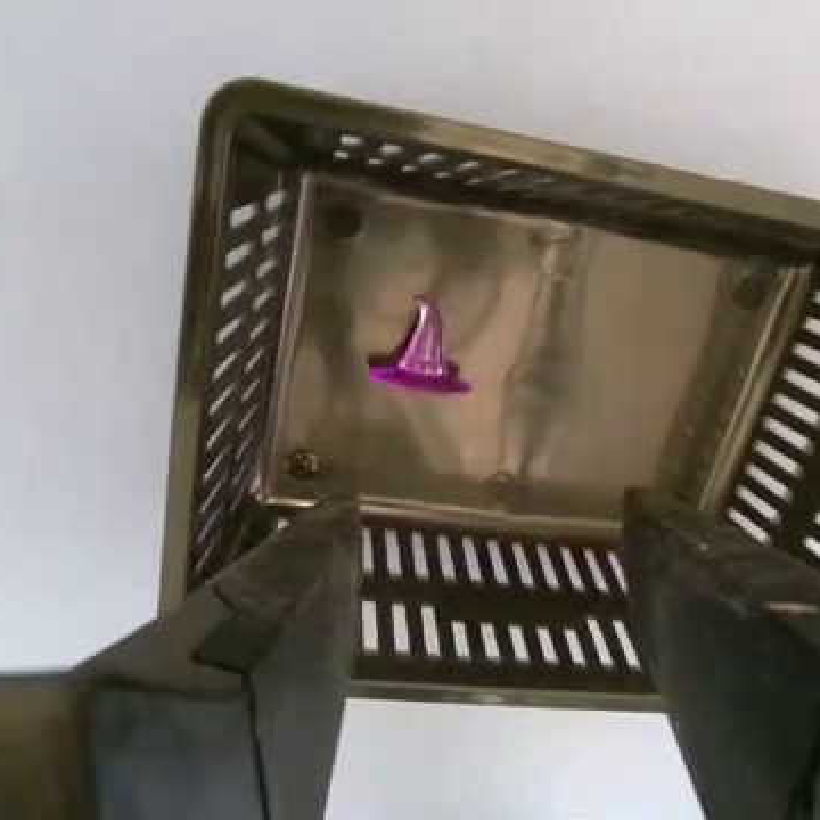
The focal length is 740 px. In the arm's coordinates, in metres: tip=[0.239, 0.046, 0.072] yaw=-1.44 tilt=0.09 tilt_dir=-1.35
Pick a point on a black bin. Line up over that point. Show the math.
Black bin: at (609, 390)
Where the gripper would land: (442, 394)
Error right in the picture ~ 0.043 m
Error up in the picture ~ -0.003 m
Picture right, in the arm's axes = (cos(yaw), sin(yaw)) = (cos(-1.44), sin(-1.44)) = (0.130, -0.991)
Picture up, in the arm's axes = (-sin(yaw), cos(yaw)) = (0.991, 0.130)
Move = error right * picture right + error up * picture up = 0.043 * (0.130, -0.991) + (-0.003) * (0.991, 0.130) = (0.003, -0.043) m
Target = tip + move = (0.239, 0.046) + (0.003, -0.043) = (0.242, 0.003) m
Length of the move = sqrt(0.003**2 + (-0.043)**2) = 0.043 m
Already lined up (within 0.02 m)? 0.043 >= 0.02, so no
